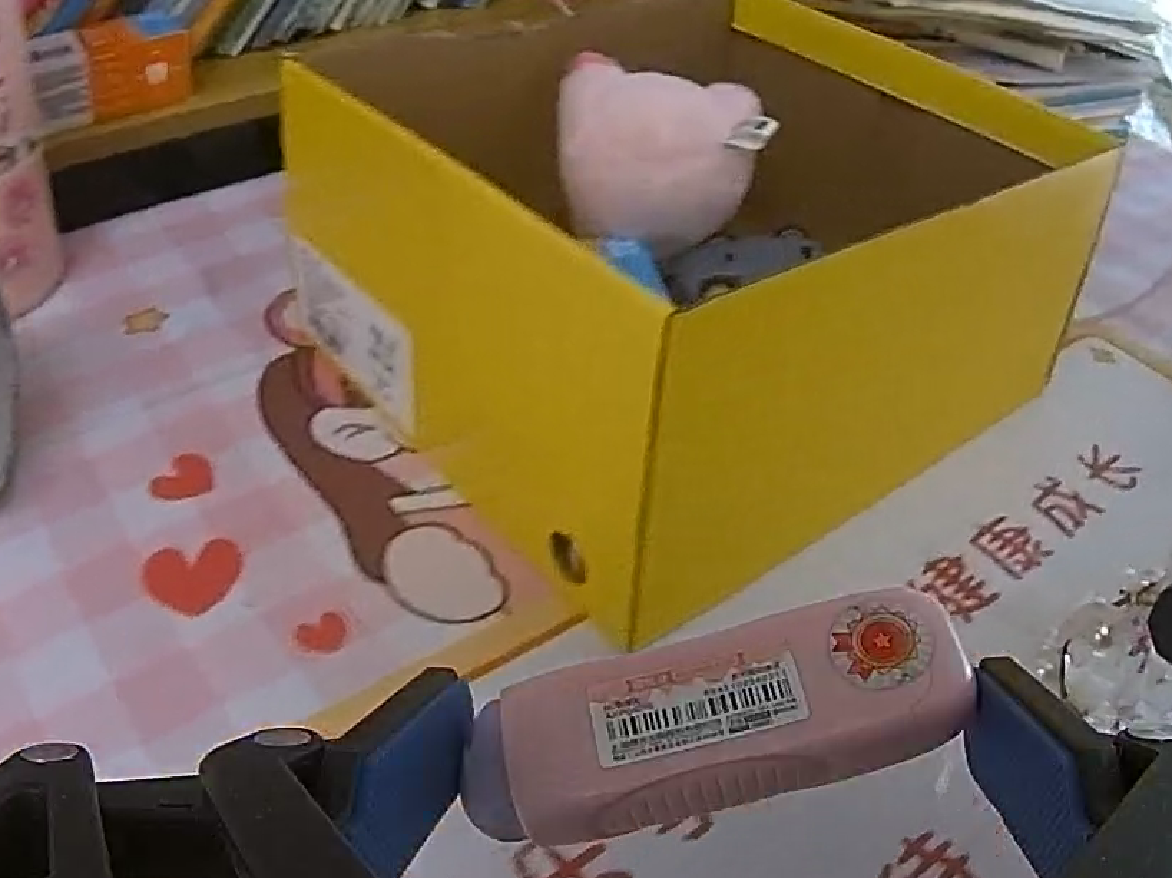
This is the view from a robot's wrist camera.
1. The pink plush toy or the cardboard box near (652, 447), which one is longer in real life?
cardboard box
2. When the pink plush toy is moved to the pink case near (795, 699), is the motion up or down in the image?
down
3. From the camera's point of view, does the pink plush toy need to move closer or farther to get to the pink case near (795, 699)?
closer
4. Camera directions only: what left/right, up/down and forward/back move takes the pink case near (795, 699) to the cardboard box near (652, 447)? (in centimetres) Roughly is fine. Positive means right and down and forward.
(-3, -3, 12)
